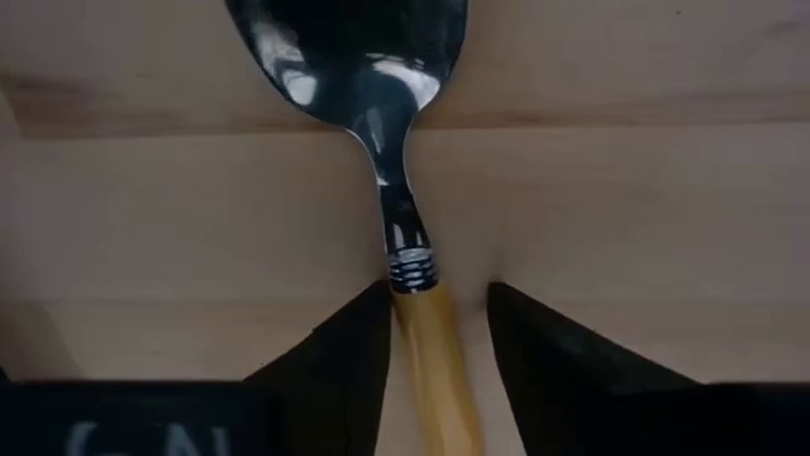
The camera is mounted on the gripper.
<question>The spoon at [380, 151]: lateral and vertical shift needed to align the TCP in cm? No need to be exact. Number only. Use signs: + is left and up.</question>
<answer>(2, 4)</answer>
